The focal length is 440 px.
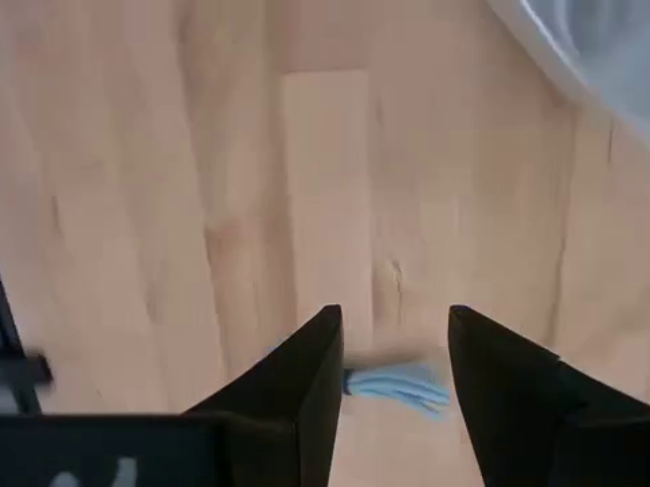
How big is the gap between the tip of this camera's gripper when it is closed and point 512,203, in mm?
119

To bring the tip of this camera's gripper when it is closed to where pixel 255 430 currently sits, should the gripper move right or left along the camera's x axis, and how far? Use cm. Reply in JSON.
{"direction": "left", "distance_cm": 2.6}

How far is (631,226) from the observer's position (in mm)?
187

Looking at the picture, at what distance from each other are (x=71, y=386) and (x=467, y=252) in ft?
0.90

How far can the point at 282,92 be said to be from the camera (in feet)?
0.69

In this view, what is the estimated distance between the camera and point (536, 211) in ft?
0.64

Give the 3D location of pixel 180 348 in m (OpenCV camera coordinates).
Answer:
(-0.087, 0.064, 0.273)

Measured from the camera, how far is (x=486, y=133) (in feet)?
0.63

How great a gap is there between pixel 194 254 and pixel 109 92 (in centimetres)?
9.4

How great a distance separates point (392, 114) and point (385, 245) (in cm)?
6.4

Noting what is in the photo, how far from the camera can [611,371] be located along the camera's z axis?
0.686 ft

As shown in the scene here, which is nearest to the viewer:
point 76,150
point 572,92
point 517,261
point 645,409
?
point 645,409

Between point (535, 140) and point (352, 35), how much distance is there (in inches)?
3.70

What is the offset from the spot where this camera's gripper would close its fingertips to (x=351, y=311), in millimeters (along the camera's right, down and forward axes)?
(-4, 18, 129)

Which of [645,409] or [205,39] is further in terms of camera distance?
[205,39]

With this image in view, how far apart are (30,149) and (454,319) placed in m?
0.26

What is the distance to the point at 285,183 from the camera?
224 millimetres

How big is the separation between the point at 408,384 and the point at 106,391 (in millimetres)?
201

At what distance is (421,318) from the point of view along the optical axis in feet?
0.75

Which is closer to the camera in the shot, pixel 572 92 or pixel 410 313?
pixel 572 92

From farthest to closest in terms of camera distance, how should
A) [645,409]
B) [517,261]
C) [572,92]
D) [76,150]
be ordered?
[76,150]
[517,261]
[572,92]
[645,409]

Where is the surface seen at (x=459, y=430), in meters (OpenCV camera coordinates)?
(0.077, 0.107, 0.242)

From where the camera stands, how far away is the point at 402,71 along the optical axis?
193 millimetres

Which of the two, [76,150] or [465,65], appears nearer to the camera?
[465,65]

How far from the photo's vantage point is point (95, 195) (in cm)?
25.4

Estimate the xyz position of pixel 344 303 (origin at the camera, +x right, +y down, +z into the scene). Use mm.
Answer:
(11, 33, 236)

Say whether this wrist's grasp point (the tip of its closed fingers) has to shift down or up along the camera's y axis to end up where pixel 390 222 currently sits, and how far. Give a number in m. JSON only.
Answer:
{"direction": "up", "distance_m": 0.029}
